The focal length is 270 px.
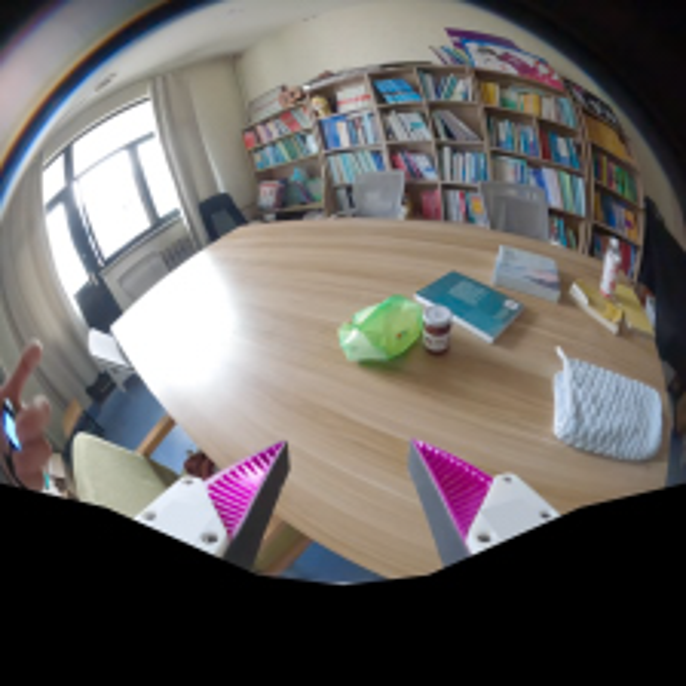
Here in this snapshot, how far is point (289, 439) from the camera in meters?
0.471

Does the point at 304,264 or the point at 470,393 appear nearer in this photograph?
the point at 470,393

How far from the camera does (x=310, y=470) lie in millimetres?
419

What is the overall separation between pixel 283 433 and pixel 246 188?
2860 millimetres

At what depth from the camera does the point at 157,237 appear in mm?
1938

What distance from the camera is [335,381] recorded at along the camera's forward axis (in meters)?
0.554

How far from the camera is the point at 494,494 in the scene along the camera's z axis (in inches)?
3.23

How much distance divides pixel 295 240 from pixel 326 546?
1.289 m

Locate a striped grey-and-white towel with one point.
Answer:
[610, 405]

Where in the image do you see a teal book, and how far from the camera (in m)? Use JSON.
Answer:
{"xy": [470, 304], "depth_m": 0.614}

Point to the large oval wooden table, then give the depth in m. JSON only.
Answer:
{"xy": [292, 353], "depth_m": 0.648}

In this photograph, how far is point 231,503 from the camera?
86 millimetres

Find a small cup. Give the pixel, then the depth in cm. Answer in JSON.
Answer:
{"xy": [436, 332], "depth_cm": 50.3}

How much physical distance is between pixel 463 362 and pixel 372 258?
22.31 inches

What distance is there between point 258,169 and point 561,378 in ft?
10.271

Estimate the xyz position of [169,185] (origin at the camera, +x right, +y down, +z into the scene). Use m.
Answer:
(-1.744, -1.581, 1.891)

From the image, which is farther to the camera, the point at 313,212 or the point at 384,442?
the point at 313,212

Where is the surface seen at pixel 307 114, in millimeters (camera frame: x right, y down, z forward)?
(-323, -2065, 1734)

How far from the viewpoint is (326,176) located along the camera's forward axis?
6.885 ft

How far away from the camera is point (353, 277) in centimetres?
86.1

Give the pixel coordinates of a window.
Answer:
(117, 185)

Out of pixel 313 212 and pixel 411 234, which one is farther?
pixel 313 212
